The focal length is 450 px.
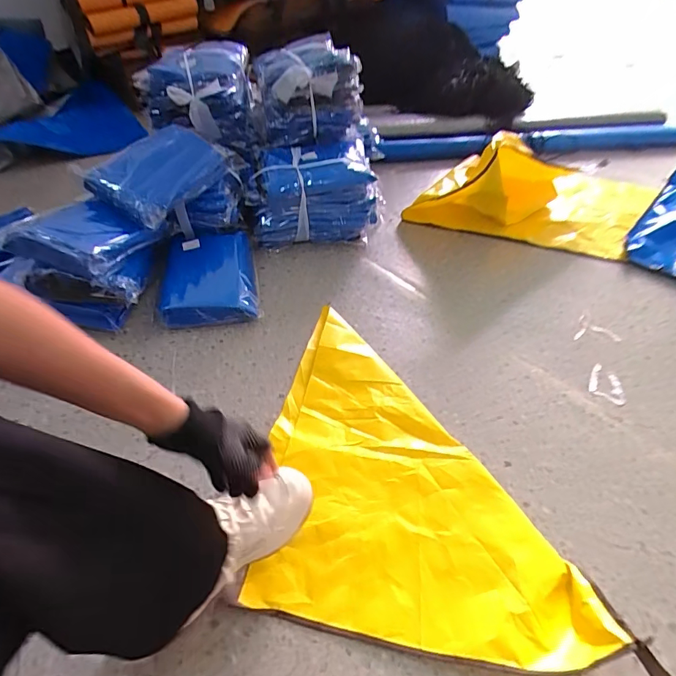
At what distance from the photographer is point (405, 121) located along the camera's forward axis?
65.49 inches

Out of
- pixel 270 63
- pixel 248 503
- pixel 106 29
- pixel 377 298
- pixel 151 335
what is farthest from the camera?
pixel 106 29

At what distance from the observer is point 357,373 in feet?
2.846

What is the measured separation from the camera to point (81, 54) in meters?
1.909

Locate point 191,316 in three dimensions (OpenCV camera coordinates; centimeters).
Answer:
(-30.8, -4.5, 94.9)

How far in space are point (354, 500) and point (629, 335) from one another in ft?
2.400

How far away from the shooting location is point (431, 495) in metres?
0.710

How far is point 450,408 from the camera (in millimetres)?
837

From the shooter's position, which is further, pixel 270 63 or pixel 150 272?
pixel 270 63

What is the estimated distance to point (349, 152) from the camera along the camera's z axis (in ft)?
4.006

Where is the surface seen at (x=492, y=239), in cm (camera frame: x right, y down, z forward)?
(43.5, -27.6, 126.4)

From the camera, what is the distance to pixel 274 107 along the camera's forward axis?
44.11 inches

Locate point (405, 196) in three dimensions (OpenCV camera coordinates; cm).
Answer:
(21.2, -44.9, 142.3)

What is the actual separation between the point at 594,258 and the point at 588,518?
2.564 feet

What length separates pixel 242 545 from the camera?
1.815 feet

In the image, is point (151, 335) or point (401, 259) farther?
point (401, 259)

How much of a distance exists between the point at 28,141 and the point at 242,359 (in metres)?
1.166

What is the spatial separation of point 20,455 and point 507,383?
2.629 feet

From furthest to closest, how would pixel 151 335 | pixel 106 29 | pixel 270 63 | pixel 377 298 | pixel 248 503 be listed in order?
pixel 106 29, pixel 270 63, pixel 377 298, pixel 151 335, pixel 248 503

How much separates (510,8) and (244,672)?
2843 millimetres

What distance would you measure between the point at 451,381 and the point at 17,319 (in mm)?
724

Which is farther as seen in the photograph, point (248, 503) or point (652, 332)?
point (652, 332)

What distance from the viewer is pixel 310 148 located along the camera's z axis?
1.194 m
